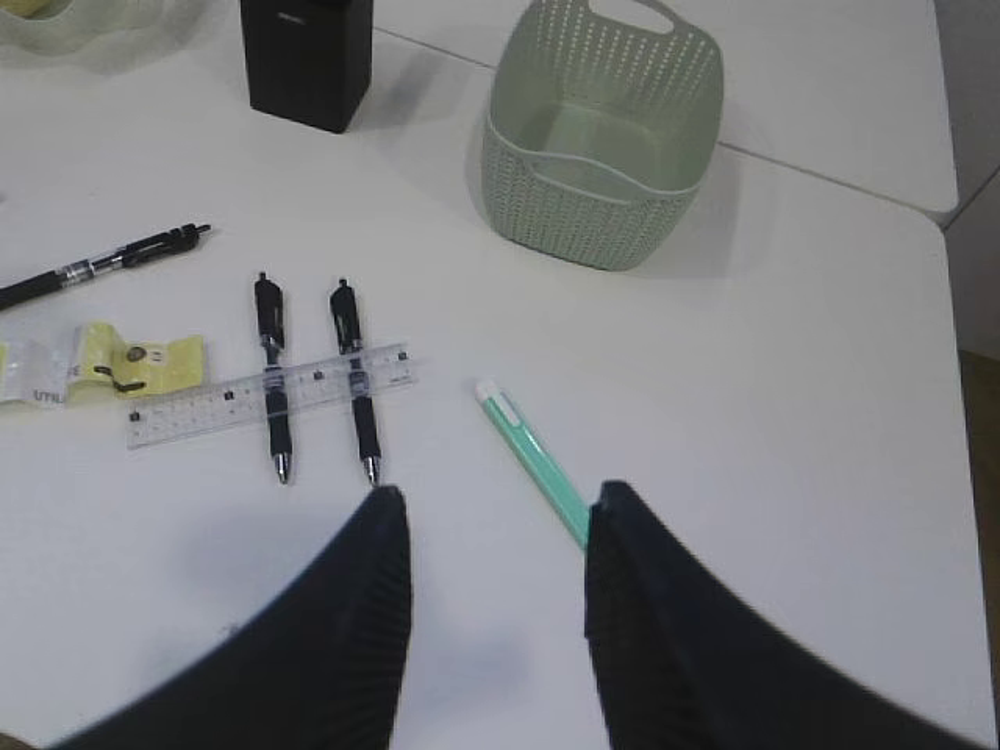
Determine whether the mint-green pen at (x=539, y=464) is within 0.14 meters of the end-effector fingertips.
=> No
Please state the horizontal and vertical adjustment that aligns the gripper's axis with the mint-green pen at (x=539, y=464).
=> Right by 0.030 meters, then down by 0.172 meters
